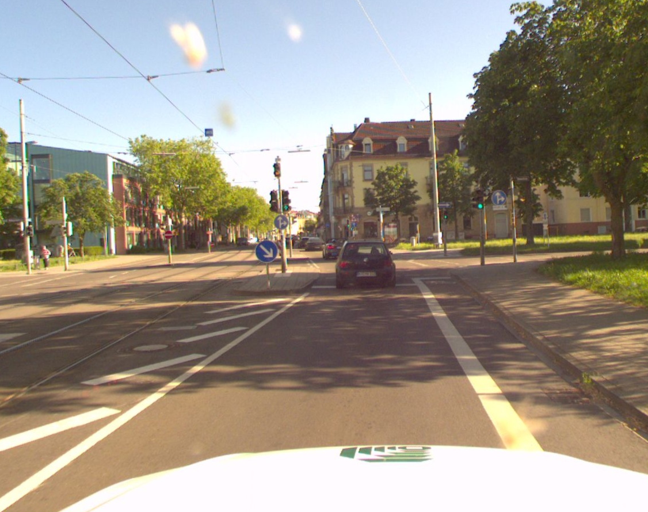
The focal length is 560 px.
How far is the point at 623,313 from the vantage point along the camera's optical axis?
8427 millimetres

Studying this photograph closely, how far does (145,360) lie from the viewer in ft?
23.7

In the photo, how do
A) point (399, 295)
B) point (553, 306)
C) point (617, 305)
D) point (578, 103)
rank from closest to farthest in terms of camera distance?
point (617, 305) → point (553, 306) → point (578, 103) → point (399, 295)

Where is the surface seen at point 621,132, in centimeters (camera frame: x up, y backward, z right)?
(238, -1032, 585)

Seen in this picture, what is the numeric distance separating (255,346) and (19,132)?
3928 cm

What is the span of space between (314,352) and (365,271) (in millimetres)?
7597

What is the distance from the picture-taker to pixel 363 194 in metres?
73.8

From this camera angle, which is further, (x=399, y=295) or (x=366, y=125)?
(x=366, y=125)

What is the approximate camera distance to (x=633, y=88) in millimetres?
9390

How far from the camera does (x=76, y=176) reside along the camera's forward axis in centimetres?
6142

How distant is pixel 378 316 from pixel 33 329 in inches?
244

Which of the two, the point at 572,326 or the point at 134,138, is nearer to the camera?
the point at 572,326

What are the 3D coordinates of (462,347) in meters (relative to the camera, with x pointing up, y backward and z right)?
(-1.20, -7.35, 1.88)

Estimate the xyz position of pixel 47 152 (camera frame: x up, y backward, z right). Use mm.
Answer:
(13356, -75639, -35336)

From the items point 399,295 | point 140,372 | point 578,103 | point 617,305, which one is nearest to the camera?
point 140,372

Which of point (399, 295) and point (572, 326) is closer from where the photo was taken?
point (572, 326)

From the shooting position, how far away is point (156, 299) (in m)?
14.8

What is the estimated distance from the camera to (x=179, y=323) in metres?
10.5

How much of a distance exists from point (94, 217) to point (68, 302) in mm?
47516

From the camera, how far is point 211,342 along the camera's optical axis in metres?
8.36

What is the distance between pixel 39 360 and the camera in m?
7.74

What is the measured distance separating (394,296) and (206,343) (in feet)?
20.1

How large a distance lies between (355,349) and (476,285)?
7.60 meters
